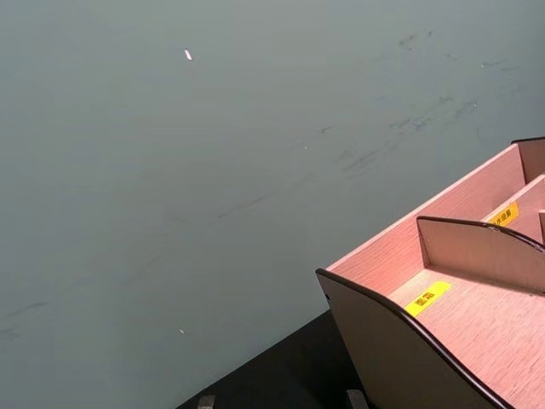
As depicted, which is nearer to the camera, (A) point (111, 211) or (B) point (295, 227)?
(A) point (111, 211)

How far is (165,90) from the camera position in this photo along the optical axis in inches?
13.74

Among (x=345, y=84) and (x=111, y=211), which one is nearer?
(x=111, y=211)

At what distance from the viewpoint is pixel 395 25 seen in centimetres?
41.3

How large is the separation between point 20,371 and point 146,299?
0.501 feet

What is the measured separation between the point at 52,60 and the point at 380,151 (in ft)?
1.254

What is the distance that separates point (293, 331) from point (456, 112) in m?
0.388

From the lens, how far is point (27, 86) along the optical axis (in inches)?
12.23

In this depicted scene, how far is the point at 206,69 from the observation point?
1.170 ft

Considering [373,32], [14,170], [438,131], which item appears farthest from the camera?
[438,131]

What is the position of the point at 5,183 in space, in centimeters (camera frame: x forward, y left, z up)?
(32.4, 26.2, 1.5)

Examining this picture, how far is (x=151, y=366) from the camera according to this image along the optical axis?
418 mm

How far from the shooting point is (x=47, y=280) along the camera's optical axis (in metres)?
0.357

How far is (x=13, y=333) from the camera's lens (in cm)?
35.9

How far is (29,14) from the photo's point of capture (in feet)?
0.980

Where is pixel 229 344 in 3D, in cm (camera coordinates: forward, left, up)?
(44.5, 5.9, -19.3)

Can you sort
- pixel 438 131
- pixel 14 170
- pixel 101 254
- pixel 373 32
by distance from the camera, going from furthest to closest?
pixel 438 131
pixel 373 32
pixel 101 254
pixel 14 170

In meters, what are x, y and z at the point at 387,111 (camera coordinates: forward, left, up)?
(0.438, -0.149, 0.116)

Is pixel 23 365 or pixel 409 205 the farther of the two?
pixel 409 205

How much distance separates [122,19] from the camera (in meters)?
0.321

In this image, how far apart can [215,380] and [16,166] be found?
349 mm

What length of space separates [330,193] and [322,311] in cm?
17.1

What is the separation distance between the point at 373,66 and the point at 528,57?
0.271 m
